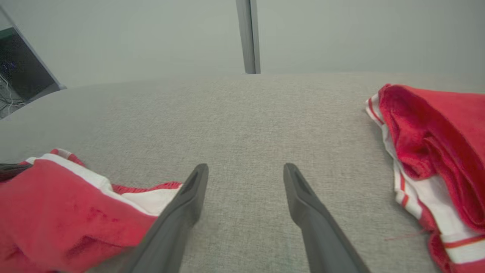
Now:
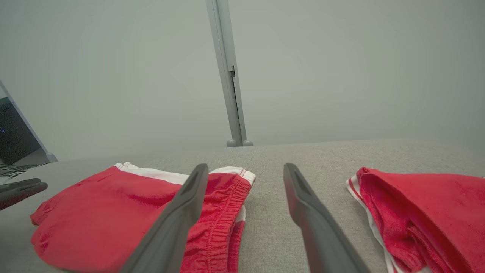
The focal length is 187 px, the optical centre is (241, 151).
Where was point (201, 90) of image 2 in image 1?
[212, 11]
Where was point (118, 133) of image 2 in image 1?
[126, 63]
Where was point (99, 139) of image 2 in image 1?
[108, 69]
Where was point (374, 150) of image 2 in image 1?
[401, 79]
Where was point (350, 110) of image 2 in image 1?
[381, 43]
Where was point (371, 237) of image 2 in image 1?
[383, 151]
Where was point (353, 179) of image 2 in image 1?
[373, 99]
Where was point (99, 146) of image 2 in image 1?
[108, 78]
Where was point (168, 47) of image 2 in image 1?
out of view
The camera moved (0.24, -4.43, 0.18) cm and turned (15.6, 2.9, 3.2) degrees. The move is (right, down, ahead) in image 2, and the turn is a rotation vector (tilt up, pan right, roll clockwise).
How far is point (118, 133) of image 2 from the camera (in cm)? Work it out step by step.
Match in image 1: (126, 63)
Lens distortion: small
With the camera's turn undone = (126, 63) rotated by (-15.6, -2.9, -3.2) degrees = (119, 124)
Shift in y = 124 - 133 = -9 px, too small to triangulate
Depth by eye ≈ 82.3 cm
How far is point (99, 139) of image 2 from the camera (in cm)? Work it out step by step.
Match in image 1: (108, 69)
Lens distortion: small
With the camera's turn undone = (108, 69) rotated by (-15.6, -2.9, -3.2) degrees = (101, 130)
Shift in y = 130 - 139 = -9 px, too small to triangulate
Depth by eye ≈ 85.4 cm
